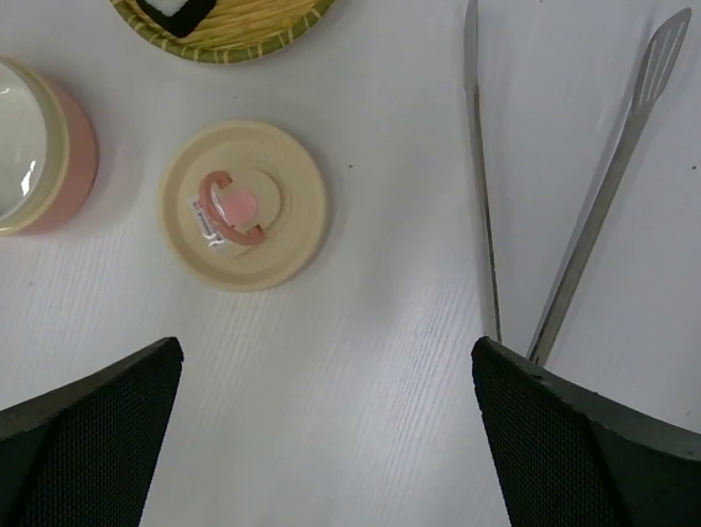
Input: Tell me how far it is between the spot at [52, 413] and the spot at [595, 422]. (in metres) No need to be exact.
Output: about 0.10m
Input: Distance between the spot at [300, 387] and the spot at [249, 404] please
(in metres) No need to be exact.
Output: about 0.04m
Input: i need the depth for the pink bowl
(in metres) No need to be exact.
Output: about 0.34m
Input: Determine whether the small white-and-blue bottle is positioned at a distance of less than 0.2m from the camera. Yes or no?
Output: small white-and-blue bottle not visible
